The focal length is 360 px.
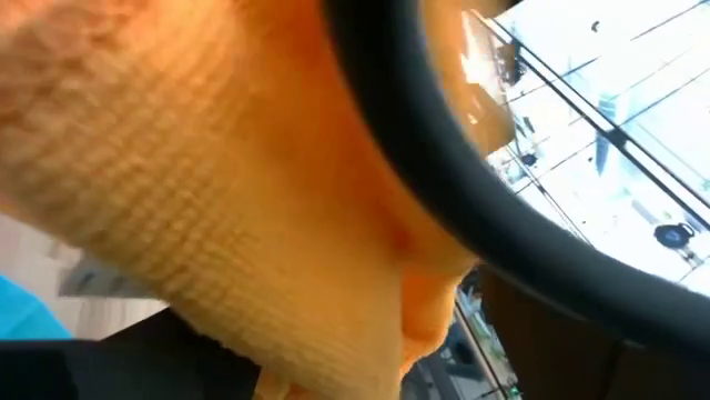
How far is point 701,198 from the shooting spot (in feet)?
8.548

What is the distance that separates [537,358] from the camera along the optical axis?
8.0 centimetres

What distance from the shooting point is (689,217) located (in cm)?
264.9

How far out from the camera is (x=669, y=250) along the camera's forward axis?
8.837 feet

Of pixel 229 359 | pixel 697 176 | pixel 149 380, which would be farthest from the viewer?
pixel 697 176

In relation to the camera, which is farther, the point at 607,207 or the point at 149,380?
the point at 607,207

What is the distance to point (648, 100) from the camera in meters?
2.778

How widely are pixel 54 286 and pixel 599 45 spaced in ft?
12.150

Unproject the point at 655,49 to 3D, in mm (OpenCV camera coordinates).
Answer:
(2351, -1188, 2779)

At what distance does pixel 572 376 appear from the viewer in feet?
0.227

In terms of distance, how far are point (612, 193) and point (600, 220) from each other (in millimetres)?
227

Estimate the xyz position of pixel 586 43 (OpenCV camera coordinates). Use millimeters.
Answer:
(1930, -1309, 2955)

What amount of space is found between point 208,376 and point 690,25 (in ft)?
12.971

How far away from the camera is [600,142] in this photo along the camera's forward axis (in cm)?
286.6

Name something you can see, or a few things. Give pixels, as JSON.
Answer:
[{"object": "cloth", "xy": [166, 167]}]

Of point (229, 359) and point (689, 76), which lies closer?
point (229, 359)

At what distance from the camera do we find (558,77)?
9.984ft

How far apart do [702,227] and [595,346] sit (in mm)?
3555
